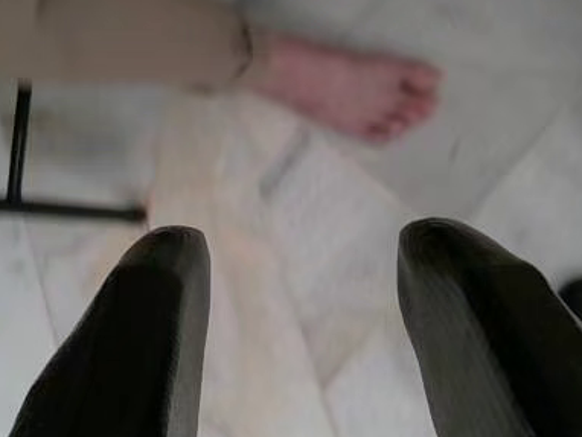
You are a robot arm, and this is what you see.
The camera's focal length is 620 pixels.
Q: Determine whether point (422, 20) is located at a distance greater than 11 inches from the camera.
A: Yep
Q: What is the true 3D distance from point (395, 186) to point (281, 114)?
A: 15.1 centimetres
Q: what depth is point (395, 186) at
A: 66.9 centimetres
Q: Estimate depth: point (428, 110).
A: 65.5 centimetres
